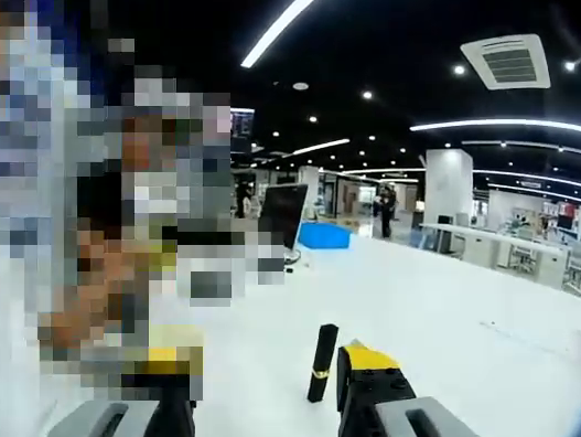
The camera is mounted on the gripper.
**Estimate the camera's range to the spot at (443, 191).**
About 4834 mm.

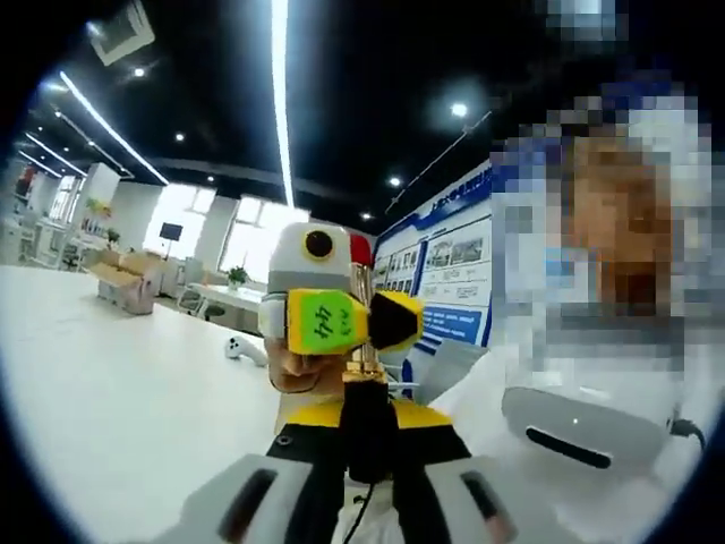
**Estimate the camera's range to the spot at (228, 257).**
About 4349 mm.

